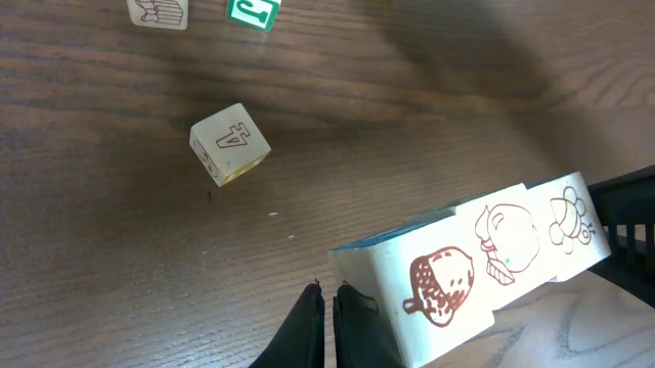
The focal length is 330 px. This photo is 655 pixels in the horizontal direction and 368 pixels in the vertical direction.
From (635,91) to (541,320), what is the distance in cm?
36.3

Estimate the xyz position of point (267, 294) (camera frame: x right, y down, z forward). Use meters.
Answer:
(-0.036, 0.064, 0.193)

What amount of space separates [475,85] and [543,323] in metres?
0.22

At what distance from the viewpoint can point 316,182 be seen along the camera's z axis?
0.721 ft

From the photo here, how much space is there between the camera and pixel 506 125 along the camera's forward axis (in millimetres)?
312

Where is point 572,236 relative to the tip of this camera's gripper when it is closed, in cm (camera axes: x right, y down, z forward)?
(8.1, -1.7, 1.4)

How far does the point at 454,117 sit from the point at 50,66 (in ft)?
0.91

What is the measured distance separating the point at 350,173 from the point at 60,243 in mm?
166

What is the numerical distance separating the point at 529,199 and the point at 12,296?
21.5 cm

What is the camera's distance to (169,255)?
0.18m

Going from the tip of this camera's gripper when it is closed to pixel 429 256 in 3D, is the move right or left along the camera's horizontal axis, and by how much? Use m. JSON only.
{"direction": "right", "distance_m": 0.026}

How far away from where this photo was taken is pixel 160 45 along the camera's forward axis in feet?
0.64

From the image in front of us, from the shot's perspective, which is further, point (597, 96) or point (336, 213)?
point (597, 96)

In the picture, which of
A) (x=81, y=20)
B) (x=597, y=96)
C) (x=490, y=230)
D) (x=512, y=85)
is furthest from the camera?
(x=597, y=96)

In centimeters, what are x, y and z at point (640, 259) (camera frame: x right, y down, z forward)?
(10.8, 2.6, 11.4)

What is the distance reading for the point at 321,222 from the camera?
0.22m

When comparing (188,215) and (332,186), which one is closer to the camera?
(188,215)

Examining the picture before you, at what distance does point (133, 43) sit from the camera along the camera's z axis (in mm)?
189

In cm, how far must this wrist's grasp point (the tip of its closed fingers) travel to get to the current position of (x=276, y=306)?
11.0

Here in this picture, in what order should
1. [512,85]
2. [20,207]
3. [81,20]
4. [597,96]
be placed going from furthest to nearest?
[597,96]
[512,85]
[81,20]
[20,207]

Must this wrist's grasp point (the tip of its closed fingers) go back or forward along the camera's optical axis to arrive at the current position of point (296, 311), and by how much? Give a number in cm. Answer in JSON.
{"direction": "back", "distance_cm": 2.0}

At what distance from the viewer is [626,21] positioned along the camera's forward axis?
18.44 inches

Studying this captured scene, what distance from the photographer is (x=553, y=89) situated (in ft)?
1.17

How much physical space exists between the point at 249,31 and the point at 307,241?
145 millimetres

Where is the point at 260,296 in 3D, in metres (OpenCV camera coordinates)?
(-0.040, 0.065, 0.191)

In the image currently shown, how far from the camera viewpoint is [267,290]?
193 millimetres

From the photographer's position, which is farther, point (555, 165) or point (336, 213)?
point (555, 165)
